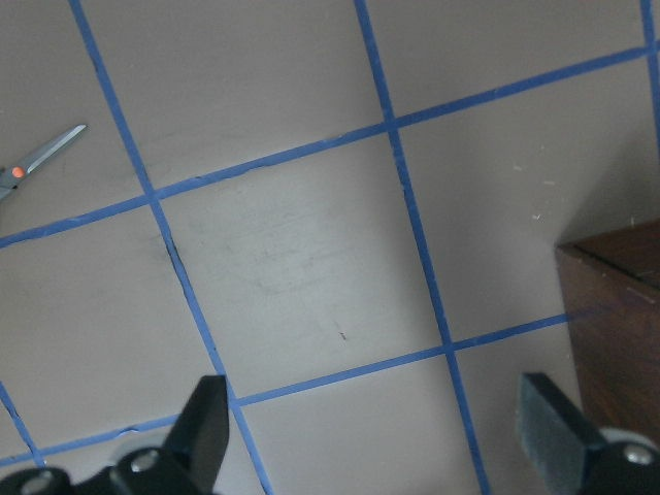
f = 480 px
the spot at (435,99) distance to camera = 44.1 cm.
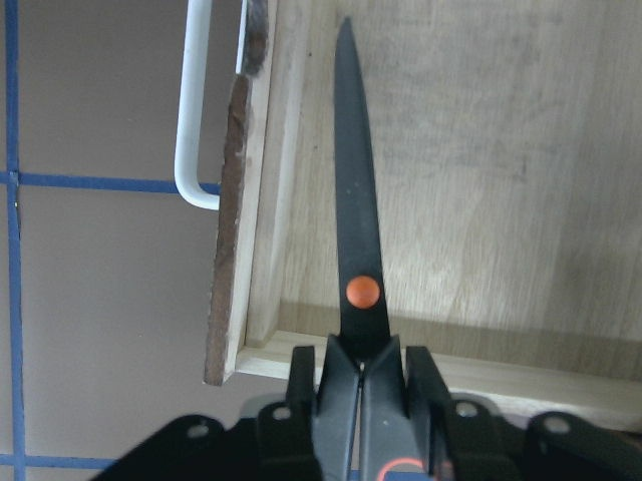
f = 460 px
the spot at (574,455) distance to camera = 9.6 cm.
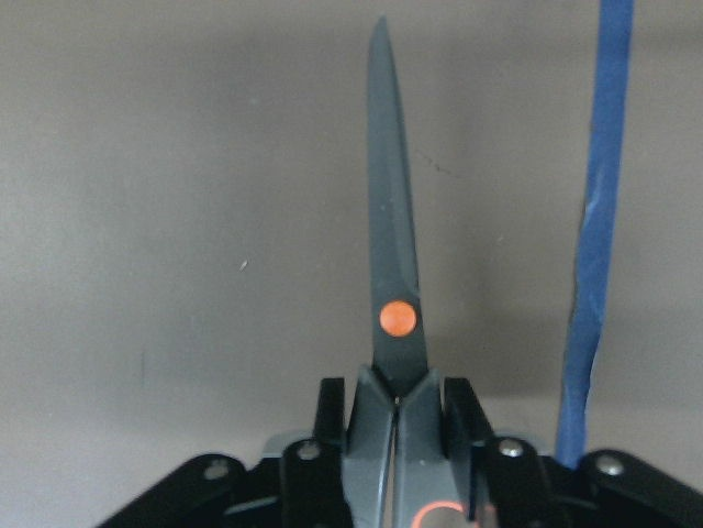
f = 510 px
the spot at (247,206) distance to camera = 17.4 cm.
